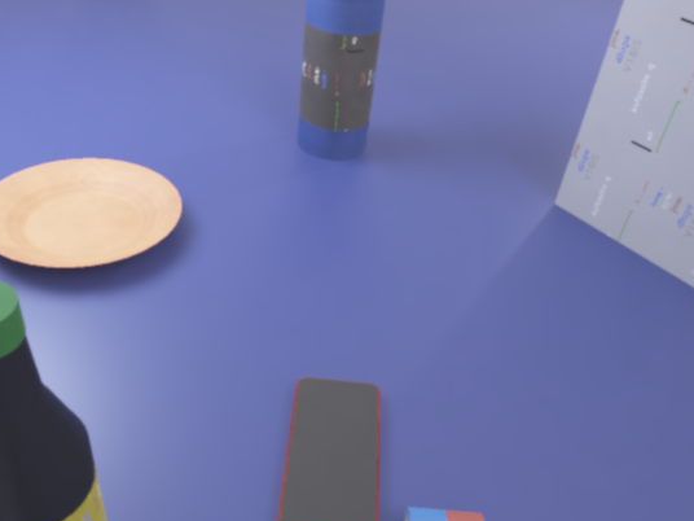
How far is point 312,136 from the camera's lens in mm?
850

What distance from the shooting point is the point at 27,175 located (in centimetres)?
72.8

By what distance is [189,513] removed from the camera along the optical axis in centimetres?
46.4

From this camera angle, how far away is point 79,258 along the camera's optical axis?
650mm

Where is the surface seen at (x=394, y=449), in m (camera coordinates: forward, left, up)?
(0.522, -0.036, -0.143)

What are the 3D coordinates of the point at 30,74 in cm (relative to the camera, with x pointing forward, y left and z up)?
(95.8, 42.4, 24.9)

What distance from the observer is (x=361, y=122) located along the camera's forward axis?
2.775ft

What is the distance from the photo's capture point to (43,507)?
12.41 inches

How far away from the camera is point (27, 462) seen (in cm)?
30.4

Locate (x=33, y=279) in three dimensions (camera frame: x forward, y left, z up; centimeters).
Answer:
(63.4, 28.1, -1.7)

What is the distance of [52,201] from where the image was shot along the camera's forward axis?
72.4 cm

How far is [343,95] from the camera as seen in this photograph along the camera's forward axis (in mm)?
810
